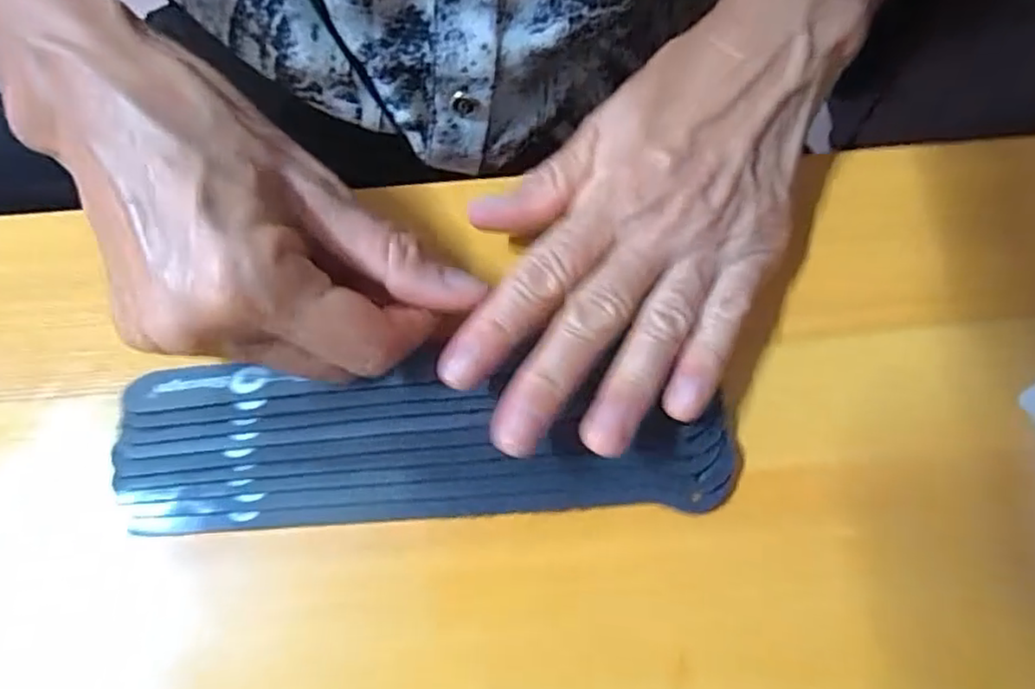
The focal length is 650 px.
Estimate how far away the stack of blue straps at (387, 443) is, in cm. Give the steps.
Endpoints: (113, 451), (728, 423)
Physical span ~ 20.5 cm
Span in the image = sqrt((728 - 113)**2 + (451 - 423)**2) = 616 px
Distance from the camera = focal length * physical span / span in the image = 650 * 20.5 / 616 = 21.6 cm
